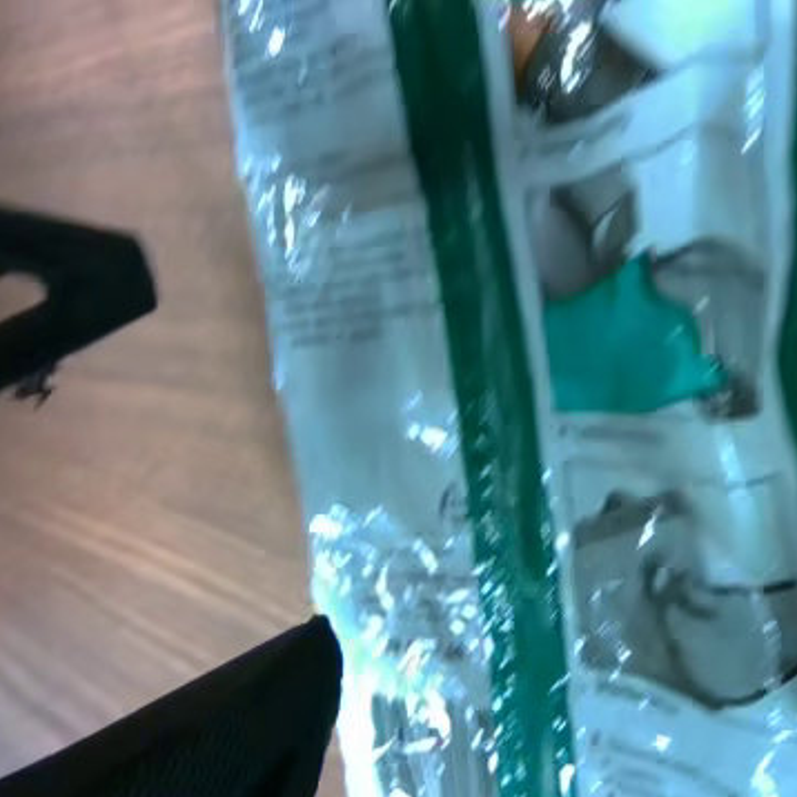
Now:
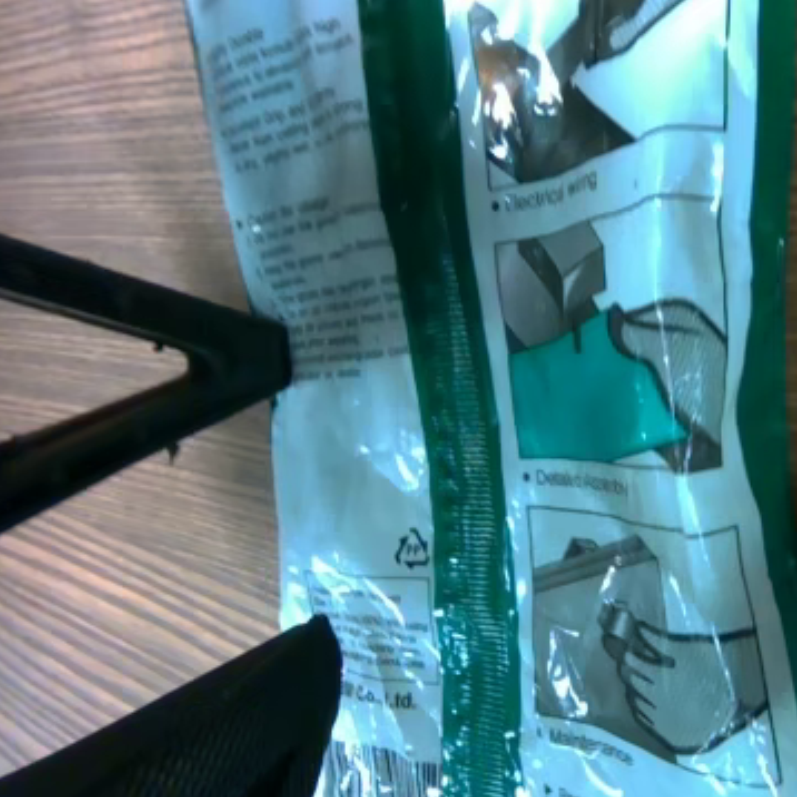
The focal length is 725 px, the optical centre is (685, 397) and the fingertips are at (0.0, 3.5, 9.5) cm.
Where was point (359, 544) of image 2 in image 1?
[398, 502]
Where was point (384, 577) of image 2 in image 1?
[428, 533]
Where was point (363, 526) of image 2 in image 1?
[400, 484]
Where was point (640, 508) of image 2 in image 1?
[677, 460]
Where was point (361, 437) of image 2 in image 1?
[386, 397]
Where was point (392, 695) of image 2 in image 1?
[443, 647]
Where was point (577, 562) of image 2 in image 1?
[616, 515]
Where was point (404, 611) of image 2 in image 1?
[449, 566]
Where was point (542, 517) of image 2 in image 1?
[580, 471]
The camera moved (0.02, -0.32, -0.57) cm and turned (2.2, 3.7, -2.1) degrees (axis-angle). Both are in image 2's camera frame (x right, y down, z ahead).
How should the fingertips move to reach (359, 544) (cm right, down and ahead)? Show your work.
In image 1: (398, 502)
Lens distortion: small, but the shift is too small to rely on once the turn is undone
Depth by eye ~ 15.0 cm
Right of the camera = (x - centre x) * depth / focal length = (359 - 685) * 15.0 / 725 = -6.7 cm
Down from the camera = (y - centre y) * depth / focal length = (544 - 397) * 15.0 / 725 = 3.0 cm
Offset = (right, down, depth) - fingertips = (-6.7, 3.0, 15.0) - (0.0, 3.5, 9.5) = (-6.7, -0.5, 5.5) cm
Would the fingertips close on that exact spot? no
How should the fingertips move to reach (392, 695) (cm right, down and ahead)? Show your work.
In image 1: (443, 647)
Lens distortion: too large to triangulate
Depth by eye ~ 15.0 cm
Right of the camera = (x - centre x) * depth / focal length = (392 - 685) * 15.0 / 725 = -6.1 cm
Down from the camera = (y - centre y) * depth / focal length = (695 - 397) * 15.0 / 725 = 6.2 cm
Offset = (right, down, depth) - fingertips = (-6.1, 6.2, 15.0) - (0.0, 3.5, 9.5) = (-6.1, 2.7, 5.5) cm
Would the fingertips close on that exact spot? no
